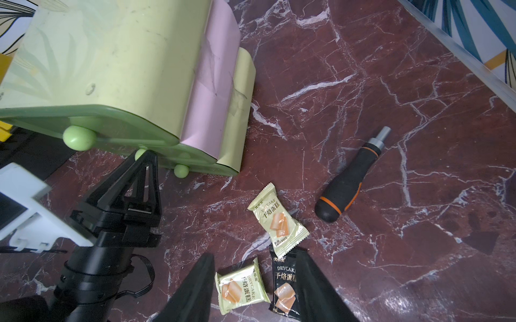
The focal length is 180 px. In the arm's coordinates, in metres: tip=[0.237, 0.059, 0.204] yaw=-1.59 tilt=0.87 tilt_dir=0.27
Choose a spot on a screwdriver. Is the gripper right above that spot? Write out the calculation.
Screwdriver: pixel (337, 198)
Where the gripper would land: (294, 242)
Offset right in the image ~ 0.061 m
Offset up in the image ~ 0.052 m
Image right, in the arm's axes = (cos(yaw), sin(yaw)) = (cos(-1.59), sin(-1.59)) = (-0.019, -1.000)
Image up, in the arm's axes = (-sin(yaw), cos(yaw)) = (1.000, -0.019)
Move = offset right * image right + offset up * image up = 0.061 * (-0.019, -1.000) + 0.052 * (1.000, -0.019) = (0.051, -0.062) m
New position = tip + move = (0.237, 0.059) + (0.051, -0.062) = (0.288, -0.003) m
Distance to move = sqrt(0.051**2 + (-0.062)**2) = 0.080 m
Lined up (within 0.02 m)? 0.080 >= 0.02, so no
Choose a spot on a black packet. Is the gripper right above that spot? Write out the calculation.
Black packet: pixel (283, 265)
Where the gripper would land: (294, 242)
Offset right in the image ~ -0.017 m
Offset up in the image ~ -0.027 m
Image right, in the arm's axes = (cos(yaw), sin(yaw)) = (cos(-1.59), sin(-1.59)) = (-0.019, -1.000)
Image up, in the arm's axes = (-sin(yaw), cos(yaw)) = (1.000, -0.019)
Move = offset right * image right + offset up * image up = -0.017 * (-0.019, -1.000) + (-0.027) * (1.000, -0.019) = (-0.027, 0.018) m
New position = tip + move = (0.237, 0.059) + (-0.027, 0.018) = (0.210, 0.077) m
Distance to move = sqrt((-0.027)**2 + 0.018**2) = 0.032 m
Lined up (within 0.02 m)? 0.032 >= 0.02, so no
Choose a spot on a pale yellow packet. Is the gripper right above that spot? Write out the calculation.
Pale yellow packet: pixel (287, 231)
Where the gripper would land: (294, 242)
Offset right in the image ~ -0.008 m
Offset up in the image ~ 0.014 m
Image right, in the arm's axes = (cos(yaw), sin(yaw)) = (cos(-1.59), sin(-1.59)) = (-0.019, -1.000)
Image up, in the arm's axes = (-sin(yaw), cos(yaw)) = (1.000, -0.019)
Move = offset right * image right + offset up * image up = -0.008 * (-0.019, -1.000) + 0.014 * (1.000, -0.019) = (0.014, 0.008) m
New position = tip + move = (0.237, 0.059) + (0.014, 0.008) = (0.251, 0.067) m
Distance to move = sqrt(0.014**2 + 0.008**2) = 0.016 m
Lined up (within 0.02 m)? 0.016 < 0.02, so yes
